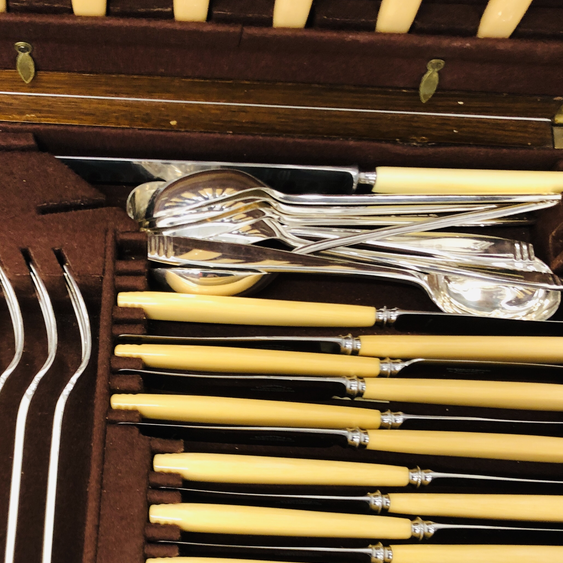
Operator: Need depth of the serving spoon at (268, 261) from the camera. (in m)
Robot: It's about 0.489 m away.
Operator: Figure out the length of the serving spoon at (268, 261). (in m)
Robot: It comes to about 0.208 m.
